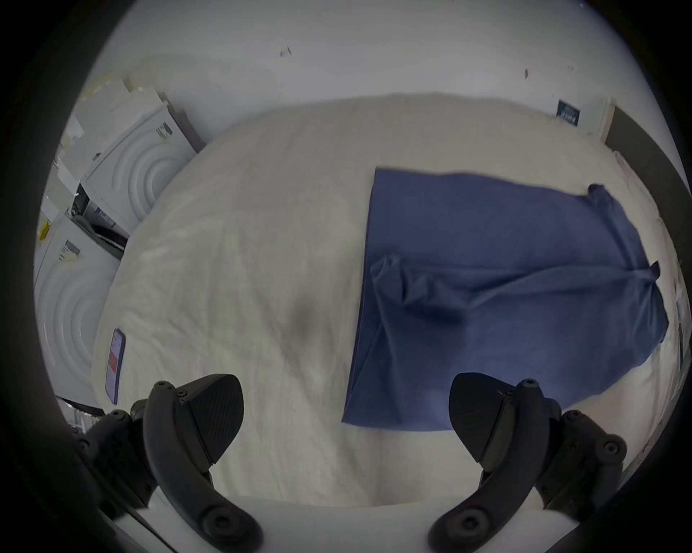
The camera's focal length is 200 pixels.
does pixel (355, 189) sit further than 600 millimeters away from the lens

nope

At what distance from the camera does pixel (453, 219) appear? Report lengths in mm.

approx. 211 millimeters

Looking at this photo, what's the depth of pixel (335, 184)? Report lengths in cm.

approx. 27.7 centimeters

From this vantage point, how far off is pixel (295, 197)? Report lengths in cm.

approx. 28.0 centimeters

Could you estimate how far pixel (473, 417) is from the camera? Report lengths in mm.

approx. 60 millimeters

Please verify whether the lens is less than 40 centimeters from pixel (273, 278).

yep

